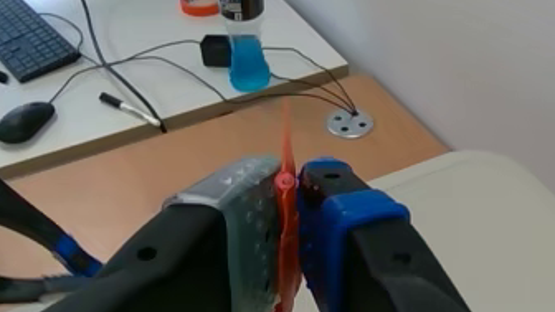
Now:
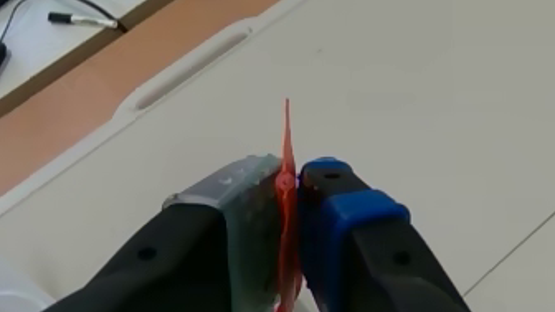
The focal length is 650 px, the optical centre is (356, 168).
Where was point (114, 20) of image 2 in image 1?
[158, 119]
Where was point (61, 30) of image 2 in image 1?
[109, 112]
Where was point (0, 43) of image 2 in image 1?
[50, 105]
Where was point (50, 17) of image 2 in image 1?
[101, 96]
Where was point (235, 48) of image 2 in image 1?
hidden
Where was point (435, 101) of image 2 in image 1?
out of view
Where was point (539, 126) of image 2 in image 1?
out of view
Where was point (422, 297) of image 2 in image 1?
on the gripper
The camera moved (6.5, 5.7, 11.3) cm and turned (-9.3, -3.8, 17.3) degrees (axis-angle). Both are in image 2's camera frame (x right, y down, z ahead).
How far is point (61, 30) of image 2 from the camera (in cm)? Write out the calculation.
Match in image 1: (109, 112)
Lens distortion: small
Without the rotation = (109, 112) rotated by (9.3, 3.8, -17.3) degrees = (132, 78)
Disparity in x = 132 - 61 = 71 px
Pixels from centre = 132 - 356 = -224 px
Depth = (focal length × move right - pixels from centre × move ahead) / disparity = (650 × 6.5 - (-224) × 11.3) / 71 = (4225 - (-2531.2)) / 71 = 6756.2 / 71 = 95.2 cm
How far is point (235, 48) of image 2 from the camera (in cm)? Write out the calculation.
Match in image 1: hidden, so can't triangulate
Depth by eye ≈ 46.1 cm
